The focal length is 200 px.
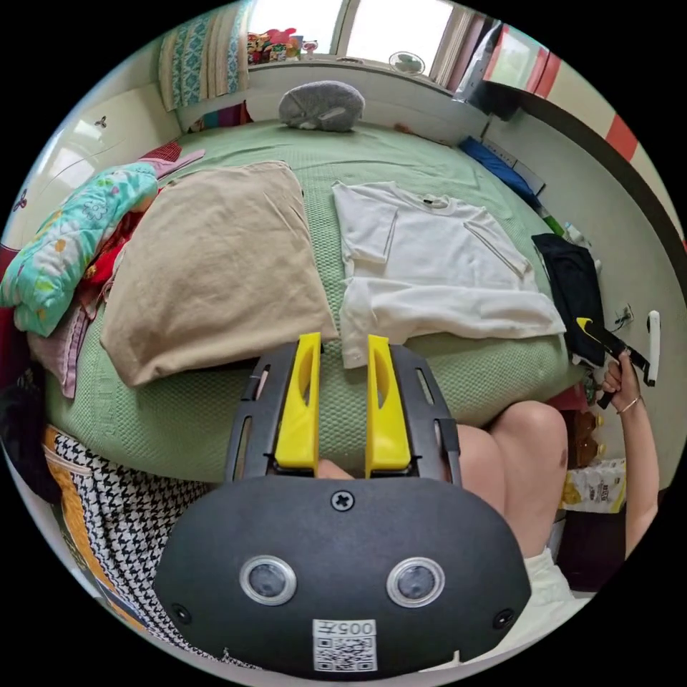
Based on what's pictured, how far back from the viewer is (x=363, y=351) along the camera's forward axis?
0.262 meters

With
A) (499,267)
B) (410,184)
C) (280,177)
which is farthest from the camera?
(410,184)

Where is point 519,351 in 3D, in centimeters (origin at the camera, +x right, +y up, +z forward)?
(33.5, -0.8, 30.6)

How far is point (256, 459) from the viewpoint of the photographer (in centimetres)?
6.1

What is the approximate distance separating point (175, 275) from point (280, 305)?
124 mm

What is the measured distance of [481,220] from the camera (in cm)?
43.4

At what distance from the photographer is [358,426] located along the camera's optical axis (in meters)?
0.252

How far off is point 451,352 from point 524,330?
0.215 meters

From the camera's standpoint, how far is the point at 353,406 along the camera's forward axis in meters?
0.257

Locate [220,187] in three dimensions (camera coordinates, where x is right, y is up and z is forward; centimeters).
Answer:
(-19.3, 24.2, 21.1)

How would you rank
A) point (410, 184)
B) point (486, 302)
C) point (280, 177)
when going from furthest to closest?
point (410, 184)
point (486, 302)
point (280, 177)

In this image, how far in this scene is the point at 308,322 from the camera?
0.743ft

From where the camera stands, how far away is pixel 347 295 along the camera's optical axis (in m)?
0.262

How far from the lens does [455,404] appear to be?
0.268 m

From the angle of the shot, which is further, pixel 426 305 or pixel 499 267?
pixel 499 267

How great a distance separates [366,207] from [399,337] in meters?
0.299

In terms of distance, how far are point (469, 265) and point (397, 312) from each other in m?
0.251

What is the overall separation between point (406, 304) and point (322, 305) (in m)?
0.117

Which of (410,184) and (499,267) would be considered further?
(410,184)

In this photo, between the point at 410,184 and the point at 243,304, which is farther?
the point at 410,184

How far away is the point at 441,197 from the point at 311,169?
1.258 feet

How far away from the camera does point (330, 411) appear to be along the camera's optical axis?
253mm

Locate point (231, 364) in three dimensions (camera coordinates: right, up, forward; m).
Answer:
(-0.149, -0.023, 0.232)
